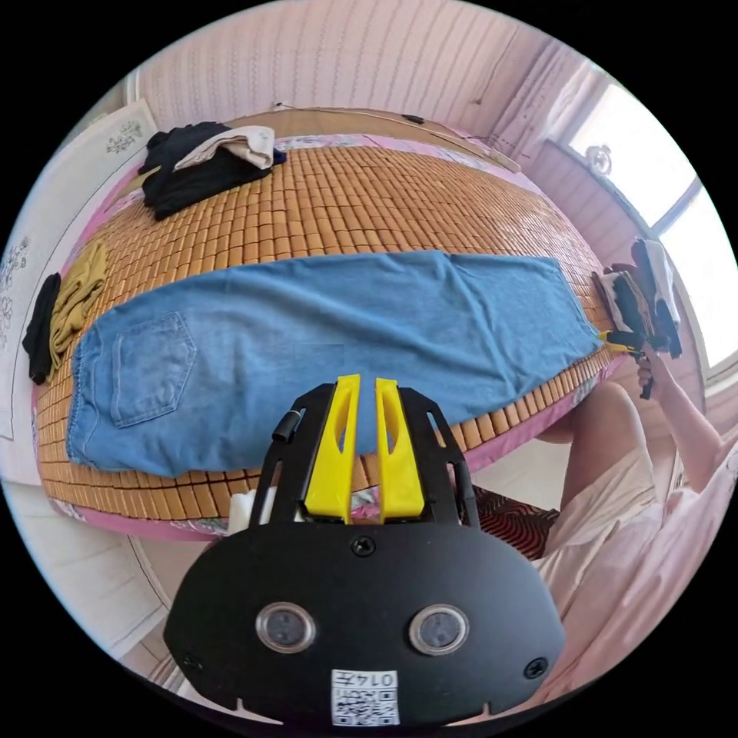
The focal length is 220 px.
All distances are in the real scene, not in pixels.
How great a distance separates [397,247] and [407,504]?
36.4 cm

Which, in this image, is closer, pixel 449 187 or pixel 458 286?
pixel 458 286

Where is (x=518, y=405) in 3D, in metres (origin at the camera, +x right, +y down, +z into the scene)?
(0.212, 0.043, 0.273)

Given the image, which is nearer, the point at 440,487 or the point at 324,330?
the point at 440,487

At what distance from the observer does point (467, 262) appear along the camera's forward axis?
1.059 feet

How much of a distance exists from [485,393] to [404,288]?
178 millimetres

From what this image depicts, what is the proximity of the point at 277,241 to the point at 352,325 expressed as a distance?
0.658 ft

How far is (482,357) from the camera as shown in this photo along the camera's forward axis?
10.77 inches

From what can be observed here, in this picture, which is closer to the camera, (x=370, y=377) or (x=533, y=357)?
(x=370, y=377)

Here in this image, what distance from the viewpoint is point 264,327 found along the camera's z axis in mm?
231

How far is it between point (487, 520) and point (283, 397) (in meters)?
0.483

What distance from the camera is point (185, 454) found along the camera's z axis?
0.572ft

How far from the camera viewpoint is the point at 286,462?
7.2cm

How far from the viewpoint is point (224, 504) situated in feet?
0.588

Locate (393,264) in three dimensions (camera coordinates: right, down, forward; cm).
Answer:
(2.9, -16.0, 29.0)

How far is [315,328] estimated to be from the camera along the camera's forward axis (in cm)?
24.1

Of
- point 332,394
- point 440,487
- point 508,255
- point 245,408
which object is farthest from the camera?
point 508,255

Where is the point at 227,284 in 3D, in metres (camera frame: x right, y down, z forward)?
(-0.193, -0.121, 0.233)

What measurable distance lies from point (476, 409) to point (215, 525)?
352 millimetres

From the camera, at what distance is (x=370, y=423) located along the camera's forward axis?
8.62 inches

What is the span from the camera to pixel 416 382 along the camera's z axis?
245mm

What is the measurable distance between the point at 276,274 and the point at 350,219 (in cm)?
18.3

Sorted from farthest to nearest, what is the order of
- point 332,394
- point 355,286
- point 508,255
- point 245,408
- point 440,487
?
1. point 508,255
2. point 355,286
3. point 245,408
4. point 332,394
5. point 440,487
